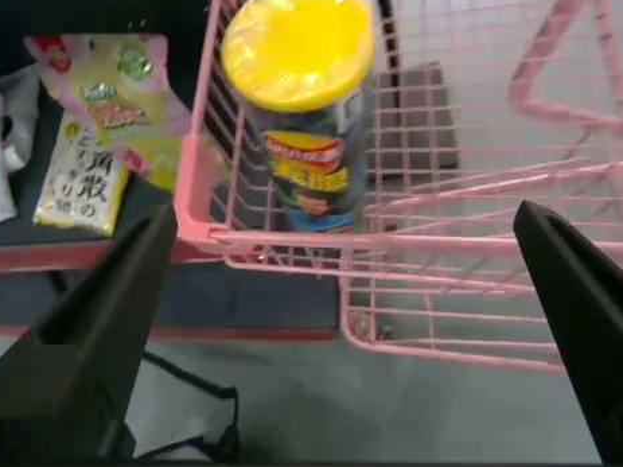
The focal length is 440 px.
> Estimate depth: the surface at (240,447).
956 mm
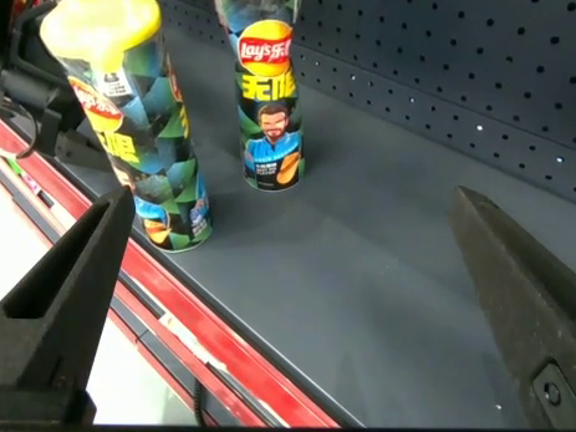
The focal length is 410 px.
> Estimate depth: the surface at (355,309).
329 mm
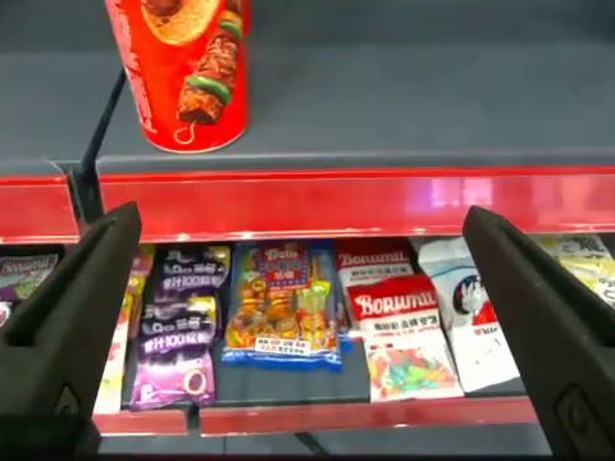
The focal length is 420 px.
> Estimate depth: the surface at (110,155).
230 mm
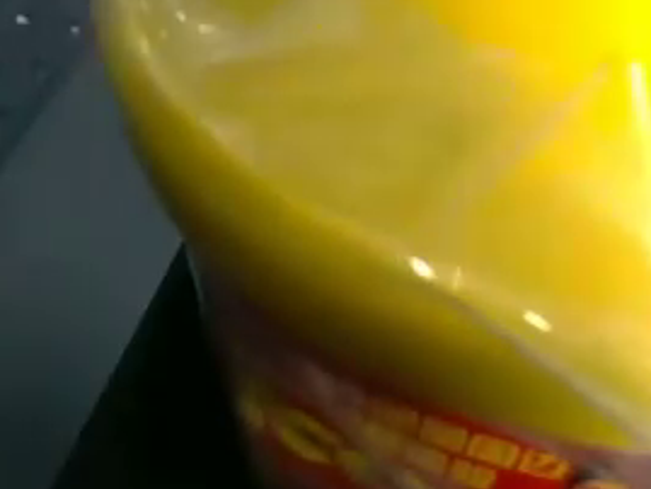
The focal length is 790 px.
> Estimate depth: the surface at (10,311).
260 mm
